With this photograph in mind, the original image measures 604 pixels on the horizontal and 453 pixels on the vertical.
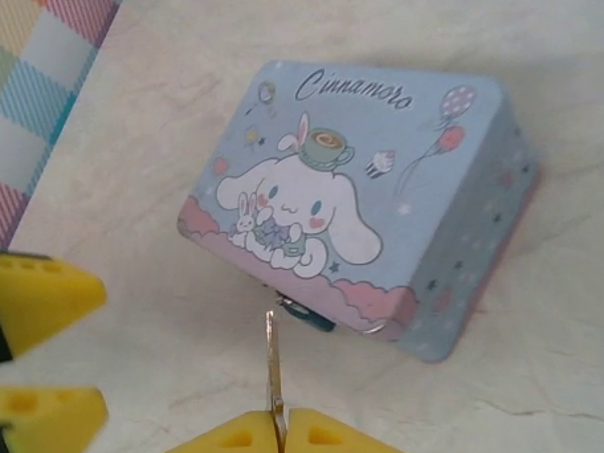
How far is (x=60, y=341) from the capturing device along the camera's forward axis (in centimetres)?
50.2

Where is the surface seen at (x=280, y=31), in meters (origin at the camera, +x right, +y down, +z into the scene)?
(-0.021, -0.182, 0.490)

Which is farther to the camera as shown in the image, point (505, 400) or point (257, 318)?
point (257, 318)

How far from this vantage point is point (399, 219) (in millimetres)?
236

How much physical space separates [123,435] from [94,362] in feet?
0.28

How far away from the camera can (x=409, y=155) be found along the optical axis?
0.25 meters

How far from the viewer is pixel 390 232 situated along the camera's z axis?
0.773 ft

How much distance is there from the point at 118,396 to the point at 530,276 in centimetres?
32.5

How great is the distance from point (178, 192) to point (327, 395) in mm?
257

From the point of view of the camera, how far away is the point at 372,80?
27.9 cm

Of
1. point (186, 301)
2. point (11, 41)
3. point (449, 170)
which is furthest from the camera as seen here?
point (11, 41)

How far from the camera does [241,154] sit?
0.32 meters

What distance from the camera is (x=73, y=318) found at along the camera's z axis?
27.4cm

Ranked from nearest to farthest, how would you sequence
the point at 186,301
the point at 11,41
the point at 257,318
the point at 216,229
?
the point at 216,229
the point at 257,318
the point at 186,301
the point at 11,41

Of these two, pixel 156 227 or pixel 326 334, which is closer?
pixel 326 334

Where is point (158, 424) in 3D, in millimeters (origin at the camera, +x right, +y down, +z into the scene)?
(-107, 147, 376)

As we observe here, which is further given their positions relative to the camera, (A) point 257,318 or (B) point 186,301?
(B) point 186,301

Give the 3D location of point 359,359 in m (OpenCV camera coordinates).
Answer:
(0.033, 0.078, 0.303)

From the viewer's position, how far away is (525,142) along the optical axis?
0.849ft

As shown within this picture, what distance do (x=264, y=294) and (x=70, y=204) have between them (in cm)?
35.5

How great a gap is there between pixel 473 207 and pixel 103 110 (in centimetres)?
54.9

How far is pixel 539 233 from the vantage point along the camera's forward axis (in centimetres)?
27.3

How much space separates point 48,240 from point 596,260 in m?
0.57
